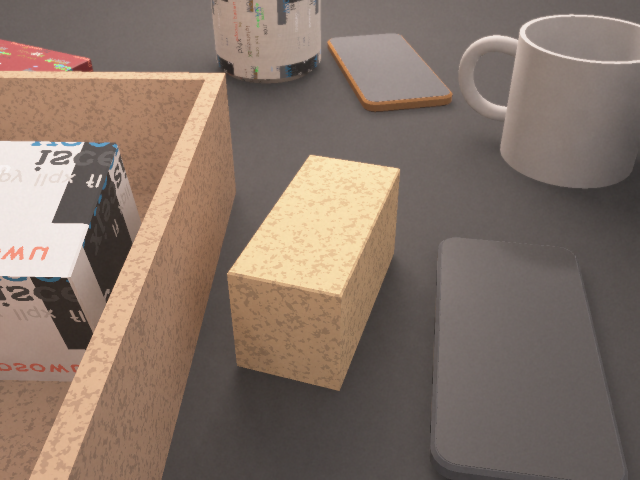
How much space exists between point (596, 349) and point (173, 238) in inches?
7.20

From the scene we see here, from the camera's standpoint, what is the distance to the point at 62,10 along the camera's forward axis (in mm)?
697

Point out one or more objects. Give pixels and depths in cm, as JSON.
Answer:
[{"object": "mug", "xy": [566, 99], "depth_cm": 38.3}, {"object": "phone", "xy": [387, 73], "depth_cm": 53.6}]

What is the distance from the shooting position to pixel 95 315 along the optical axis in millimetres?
255

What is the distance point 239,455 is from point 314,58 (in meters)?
0.371

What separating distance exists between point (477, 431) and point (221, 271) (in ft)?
0.504

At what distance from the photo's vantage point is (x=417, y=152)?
0.448m

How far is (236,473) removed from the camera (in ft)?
0.821

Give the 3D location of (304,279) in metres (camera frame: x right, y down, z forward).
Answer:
(-0.006, 0.015, 0.259)

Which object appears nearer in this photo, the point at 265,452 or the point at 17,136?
the point at 265,452

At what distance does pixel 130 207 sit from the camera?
0.295 metres

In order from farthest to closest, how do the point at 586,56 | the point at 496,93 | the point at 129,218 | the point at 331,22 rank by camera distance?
the point at 331,22
the point at 496,93
the point at 586,56
the point at 129,218

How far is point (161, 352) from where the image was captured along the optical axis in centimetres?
24.5

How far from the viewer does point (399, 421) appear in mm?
269

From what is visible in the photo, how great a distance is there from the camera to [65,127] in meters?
0.378

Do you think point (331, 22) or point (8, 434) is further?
point (331, 22)

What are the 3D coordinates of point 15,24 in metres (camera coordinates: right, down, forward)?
(-0.297, -0.210, 0.662)

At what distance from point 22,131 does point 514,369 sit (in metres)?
0.290
